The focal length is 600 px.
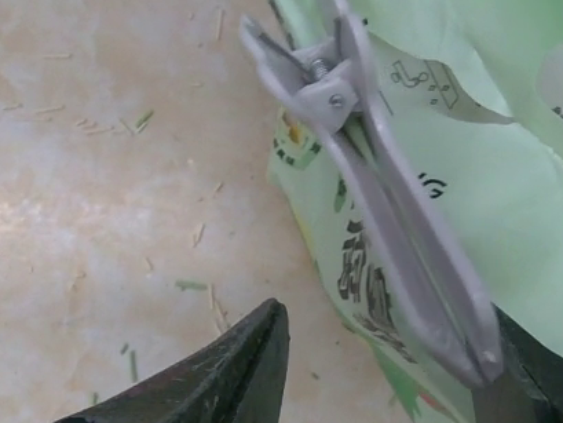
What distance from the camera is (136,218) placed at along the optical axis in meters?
0.296

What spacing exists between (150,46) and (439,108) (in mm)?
175

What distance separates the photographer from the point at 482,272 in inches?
5.71

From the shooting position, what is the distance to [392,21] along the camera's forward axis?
0.202 meters

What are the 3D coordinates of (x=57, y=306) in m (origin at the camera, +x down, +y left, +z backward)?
(0.043, 0.098, -0.288)

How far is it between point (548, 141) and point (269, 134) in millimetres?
168

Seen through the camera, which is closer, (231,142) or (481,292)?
(481,292)

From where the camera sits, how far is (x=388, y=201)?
120 millimetres

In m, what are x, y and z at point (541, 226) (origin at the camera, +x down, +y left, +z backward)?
(0.004, -0.068, -0.146)

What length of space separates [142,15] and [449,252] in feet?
0.796

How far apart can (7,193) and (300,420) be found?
171 millimetres

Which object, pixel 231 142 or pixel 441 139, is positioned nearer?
pixel 441 139

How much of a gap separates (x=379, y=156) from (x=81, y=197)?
203 mm

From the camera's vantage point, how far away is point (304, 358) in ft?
0.995

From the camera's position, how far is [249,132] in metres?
0.308

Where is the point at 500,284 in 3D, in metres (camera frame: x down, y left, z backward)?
(0.019, -0.056, -0.145)

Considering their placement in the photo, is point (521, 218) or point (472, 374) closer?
point (472, 374)

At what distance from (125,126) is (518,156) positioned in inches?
7.86

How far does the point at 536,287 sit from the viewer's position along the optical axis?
0.476 feet

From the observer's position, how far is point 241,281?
301 millimetres

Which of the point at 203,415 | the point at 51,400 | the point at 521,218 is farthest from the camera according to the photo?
the point at 51,400

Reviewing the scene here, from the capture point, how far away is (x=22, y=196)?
0.290 m

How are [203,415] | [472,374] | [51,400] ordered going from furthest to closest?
1. [51,400]
2. [472,374]
3. [203,415]
